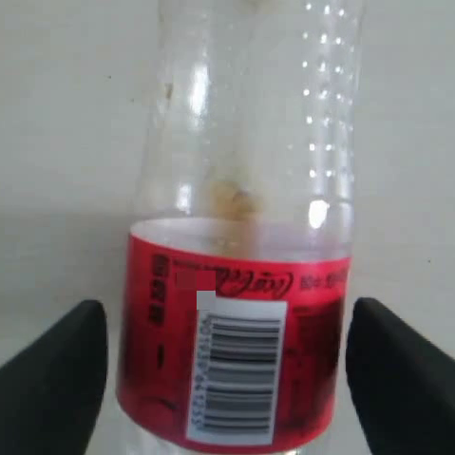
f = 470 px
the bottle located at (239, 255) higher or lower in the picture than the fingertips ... higher
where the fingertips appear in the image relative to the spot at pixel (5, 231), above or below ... below
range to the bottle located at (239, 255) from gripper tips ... 3 cm
